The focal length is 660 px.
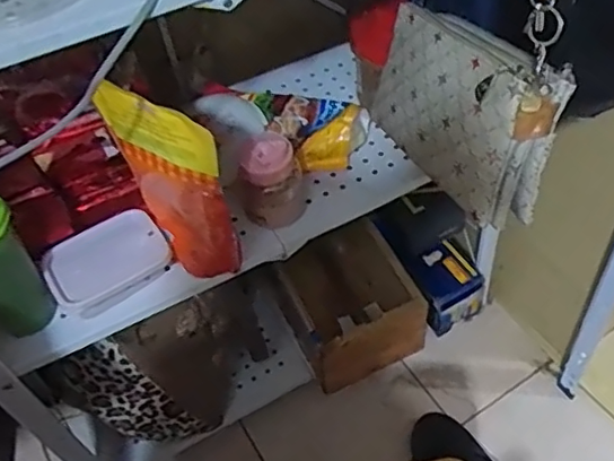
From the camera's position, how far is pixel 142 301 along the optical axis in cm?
79.1

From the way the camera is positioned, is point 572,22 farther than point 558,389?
No

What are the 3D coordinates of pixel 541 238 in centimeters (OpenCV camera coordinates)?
(43.9, 1.6, 121.1)

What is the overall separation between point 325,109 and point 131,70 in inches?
10.35

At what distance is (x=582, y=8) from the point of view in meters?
0.51

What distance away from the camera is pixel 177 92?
3.067ft

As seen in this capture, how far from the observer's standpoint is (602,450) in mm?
1096

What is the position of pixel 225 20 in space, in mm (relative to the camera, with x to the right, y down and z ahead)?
(-113, -292, 927)

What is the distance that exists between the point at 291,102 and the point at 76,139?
31.5 cm

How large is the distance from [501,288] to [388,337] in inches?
14.58

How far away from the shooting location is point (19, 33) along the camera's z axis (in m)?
0.52

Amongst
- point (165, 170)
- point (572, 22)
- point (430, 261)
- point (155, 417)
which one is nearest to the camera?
point (572, 22)

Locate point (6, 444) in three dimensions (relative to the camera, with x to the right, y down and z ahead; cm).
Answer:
(-45.2, 32.2, 104.3)

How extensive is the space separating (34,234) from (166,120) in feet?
0.85

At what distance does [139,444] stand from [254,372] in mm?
205

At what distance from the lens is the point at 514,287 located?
1.27 m

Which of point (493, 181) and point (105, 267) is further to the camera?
point (105, 267)

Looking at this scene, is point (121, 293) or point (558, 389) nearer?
point (121, 293)

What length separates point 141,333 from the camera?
88.0 centimetres

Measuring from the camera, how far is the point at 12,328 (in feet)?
2.64

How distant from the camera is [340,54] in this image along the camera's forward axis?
1.02 meters

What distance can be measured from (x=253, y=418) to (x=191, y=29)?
659mm

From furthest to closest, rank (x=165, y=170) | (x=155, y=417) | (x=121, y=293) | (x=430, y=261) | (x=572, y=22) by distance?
1. (x=430, y=261)
2. (x=155, y=417)
3. (x=121, y=293)
4. (x=165, y=170)
5. (x=572, y=22)
